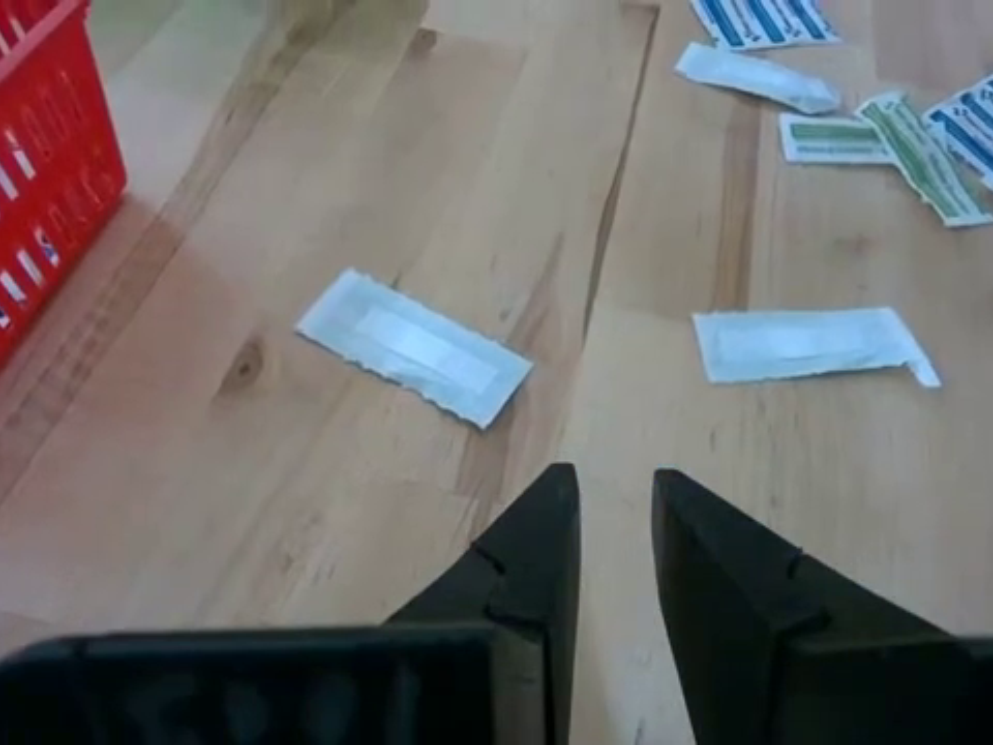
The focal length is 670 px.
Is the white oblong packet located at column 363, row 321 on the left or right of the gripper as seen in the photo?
My answer: left.
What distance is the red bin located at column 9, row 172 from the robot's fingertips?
Something like 6.1 inches.
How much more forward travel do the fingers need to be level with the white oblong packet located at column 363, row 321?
Approximately 3.1 inches.
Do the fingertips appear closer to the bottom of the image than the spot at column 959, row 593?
No.
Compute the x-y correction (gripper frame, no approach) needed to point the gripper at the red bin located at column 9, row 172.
Shift 5.3 inches left and 1.9 inches up.
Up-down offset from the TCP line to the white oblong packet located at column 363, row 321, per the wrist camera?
Move 0.3 inches up.
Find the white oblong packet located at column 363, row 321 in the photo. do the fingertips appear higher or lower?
The fingertips are lower in the photo.
